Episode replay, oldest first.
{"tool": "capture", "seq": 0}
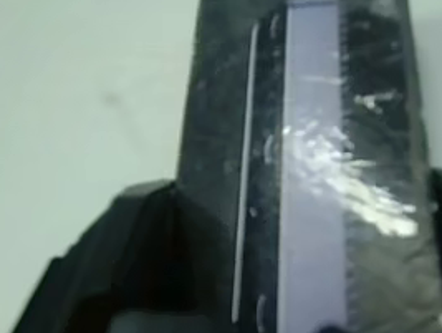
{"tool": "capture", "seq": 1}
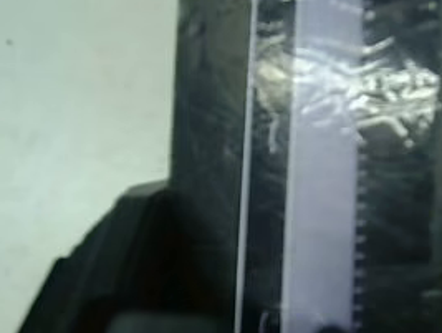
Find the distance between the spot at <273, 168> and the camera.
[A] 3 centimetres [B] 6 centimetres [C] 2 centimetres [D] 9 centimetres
D
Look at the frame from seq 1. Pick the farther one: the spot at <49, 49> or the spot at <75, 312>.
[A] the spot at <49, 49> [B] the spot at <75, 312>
A
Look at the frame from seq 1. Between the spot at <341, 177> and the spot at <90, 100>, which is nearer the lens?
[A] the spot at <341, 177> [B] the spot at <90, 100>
A
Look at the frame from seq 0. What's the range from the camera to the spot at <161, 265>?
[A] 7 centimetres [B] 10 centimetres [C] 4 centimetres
B
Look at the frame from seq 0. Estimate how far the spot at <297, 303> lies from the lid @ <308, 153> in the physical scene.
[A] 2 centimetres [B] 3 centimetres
B
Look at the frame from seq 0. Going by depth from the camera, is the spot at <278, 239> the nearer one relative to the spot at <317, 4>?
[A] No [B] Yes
B
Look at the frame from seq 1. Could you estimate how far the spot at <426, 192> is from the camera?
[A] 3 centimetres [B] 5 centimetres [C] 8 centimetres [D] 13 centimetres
C
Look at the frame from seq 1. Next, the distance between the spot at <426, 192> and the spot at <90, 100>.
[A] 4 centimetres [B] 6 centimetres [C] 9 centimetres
C
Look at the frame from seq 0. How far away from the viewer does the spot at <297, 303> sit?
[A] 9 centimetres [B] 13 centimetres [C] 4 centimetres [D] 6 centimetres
A
